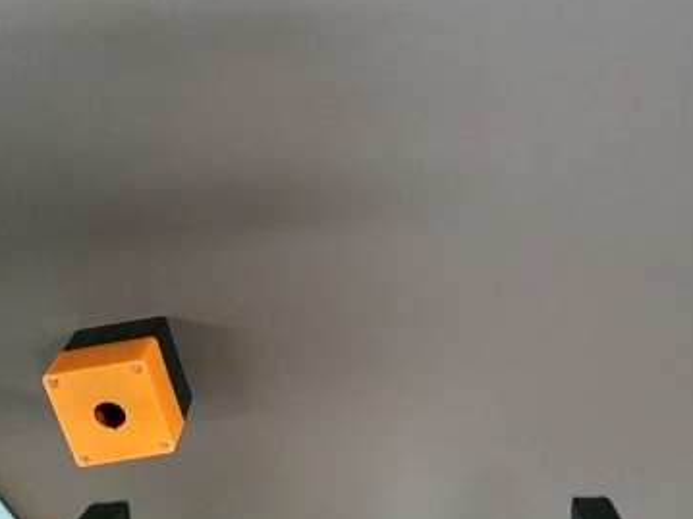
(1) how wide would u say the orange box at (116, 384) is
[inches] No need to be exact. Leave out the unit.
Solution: 4
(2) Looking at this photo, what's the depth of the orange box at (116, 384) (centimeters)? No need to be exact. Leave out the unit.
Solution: 50
